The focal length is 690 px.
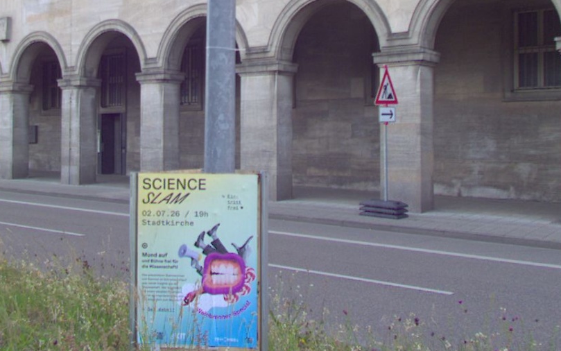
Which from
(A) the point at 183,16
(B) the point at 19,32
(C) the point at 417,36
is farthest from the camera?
(B) the point at 19,32

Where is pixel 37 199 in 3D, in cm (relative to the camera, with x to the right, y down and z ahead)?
(-673, 68, 1860)

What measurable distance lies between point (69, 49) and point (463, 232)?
1381 centimetres

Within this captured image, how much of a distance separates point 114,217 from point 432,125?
702 centimetres

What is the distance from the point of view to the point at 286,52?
17.1 metres

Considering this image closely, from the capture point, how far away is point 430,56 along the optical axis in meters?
15.0

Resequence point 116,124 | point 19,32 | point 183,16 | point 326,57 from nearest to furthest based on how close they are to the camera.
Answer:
point 183,16, point 326,57, point 19,32, point 116,124

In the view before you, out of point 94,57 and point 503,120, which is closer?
point 503,120

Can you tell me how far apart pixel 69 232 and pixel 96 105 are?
1086cm

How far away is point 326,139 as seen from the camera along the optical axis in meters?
20.1

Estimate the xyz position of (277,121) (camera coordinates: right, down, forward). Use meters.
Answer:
(-0.11, -1.28, 16.90)

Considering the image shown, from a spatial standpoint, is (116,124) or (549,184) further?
(116,124)

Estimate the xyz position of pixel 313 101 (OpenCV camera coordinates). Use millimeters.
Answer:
(905, -2084, 20271)

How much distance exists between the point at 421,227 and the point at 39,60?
19.6 m

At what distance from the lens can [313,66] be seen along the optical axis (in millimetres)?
20247

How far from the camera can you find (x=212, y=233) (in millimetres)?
12232

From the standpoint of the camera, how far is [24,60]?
22915mm

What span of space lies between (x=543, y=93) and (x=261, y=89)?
650 centimetres

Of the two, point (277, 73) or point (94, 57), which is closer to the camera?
point (277, 73)

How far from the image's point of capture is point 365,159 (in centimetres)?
1940

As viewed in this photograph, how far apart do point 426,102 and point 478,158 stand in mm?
3431

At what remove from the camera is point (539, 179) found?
1706cm

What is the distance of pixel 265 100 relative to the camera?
17033 mm
